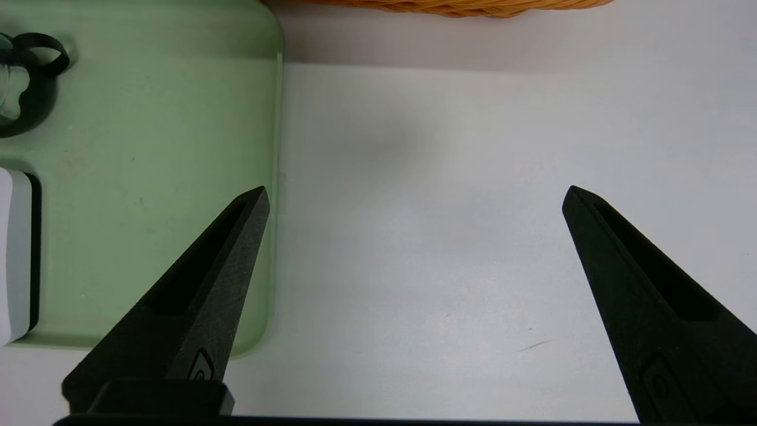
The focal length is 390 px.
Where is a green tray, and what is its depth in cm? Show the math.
Pixel: (151, 145)
Opposite edges: (38, 178), (274, 178)
Apparent size = 274 - 38 = 236 px
Actual size: about 18.6 cm
Depth = focal length * actual size / apparent size = 390 * 18.6 / 236 = 30.7 cm
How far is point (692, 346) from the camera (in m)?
0.066
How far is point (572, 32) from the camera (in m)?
0.283
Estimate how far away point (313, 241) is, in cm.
29.2
